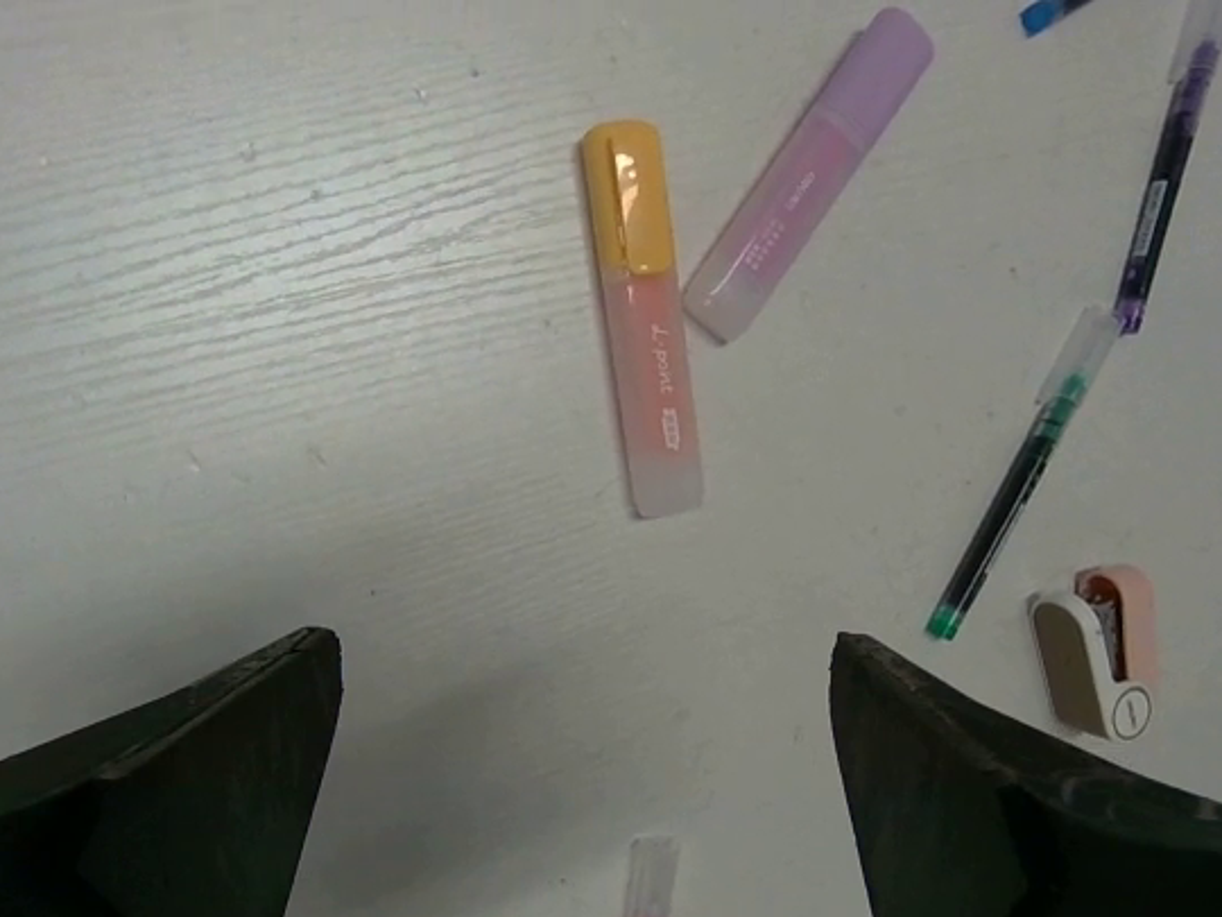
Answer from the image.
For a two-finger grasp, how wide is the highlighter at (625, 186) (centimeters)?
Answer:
2.2
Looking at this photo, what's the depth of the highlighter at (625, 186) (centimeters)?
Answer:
25.8
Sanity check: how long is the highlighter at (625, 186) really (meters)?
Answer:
0.117
